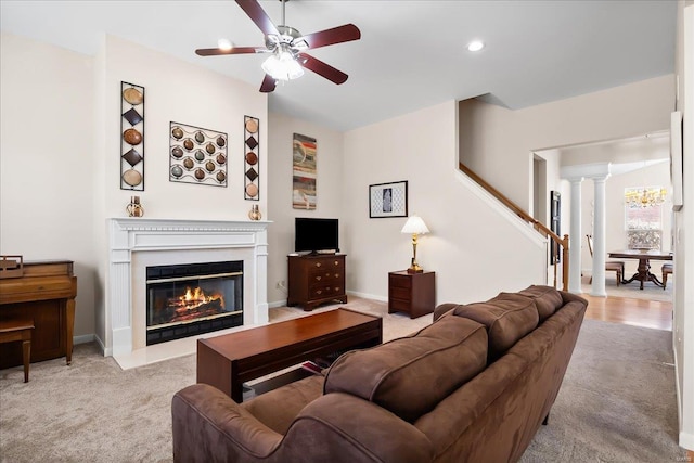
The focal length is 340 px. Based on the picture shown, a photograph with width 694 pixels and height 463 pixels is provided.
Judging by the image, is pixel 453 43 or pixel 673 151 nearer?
pixel 673 151

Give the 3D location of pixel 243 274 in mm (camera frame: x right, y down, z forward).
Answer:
(-1241, 520, 4059)

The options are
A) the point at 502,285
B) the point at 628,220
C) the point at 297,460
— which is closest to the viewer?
the point at 297,460

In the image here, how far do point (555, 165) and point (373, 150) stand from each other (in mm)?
3746

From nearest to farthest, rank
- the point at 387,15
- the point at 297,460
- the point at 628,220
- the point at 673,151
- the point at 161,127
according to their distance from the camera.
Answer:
the point at 297,460, the point at 673,151, the point at 387,15, the point at 161,127, the point at 628,220

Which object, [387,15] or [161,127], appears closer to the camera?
[387,15]

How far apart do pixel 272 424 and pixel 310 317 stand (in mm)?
1469

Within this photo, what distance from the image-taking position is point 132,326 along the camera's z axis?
324cm

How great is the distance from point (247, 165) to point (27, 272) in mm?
2246

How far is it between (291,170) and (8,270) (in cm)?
345

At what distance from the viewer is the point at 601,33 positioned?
306cm

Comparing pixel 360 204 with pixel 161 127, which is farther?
pixel 360 204

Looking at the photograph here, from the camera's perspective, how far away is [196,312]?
3730 millimetres

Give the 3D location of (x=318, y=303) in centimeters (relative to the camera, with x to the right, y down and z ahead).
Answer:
(-42, 105, 498)

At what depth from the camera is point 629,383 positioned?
256 cm

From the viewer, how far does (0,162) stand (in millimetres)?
3012

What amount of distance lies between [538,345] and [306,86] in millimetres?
3870

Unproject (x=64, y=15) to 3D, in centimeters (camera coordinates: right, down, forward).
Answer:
(-236, -181, 283)

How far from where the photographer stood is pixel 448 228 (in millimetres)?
4820

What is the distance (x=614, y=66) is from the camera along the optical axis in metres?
3.67

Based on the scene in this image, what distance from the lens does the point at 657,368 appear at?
2.83 metres

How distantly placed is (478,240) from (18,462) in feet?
14.9

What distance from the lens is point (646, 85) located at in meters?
3.99
